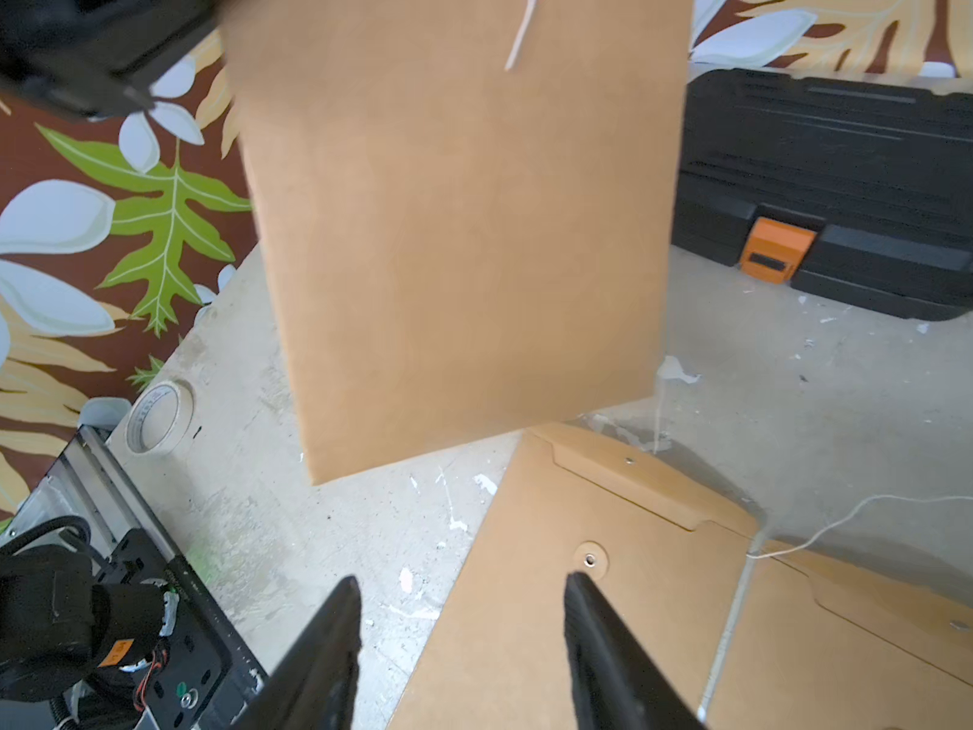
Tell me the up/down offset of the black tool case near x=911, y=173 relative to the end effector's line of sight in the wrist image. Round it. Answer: 0.07 m up
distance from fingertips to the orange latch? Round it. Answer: About 0.34 m
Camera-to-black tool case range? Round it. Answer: About 0.27 m
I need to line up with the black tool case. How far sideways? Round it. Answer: 0.30 m right
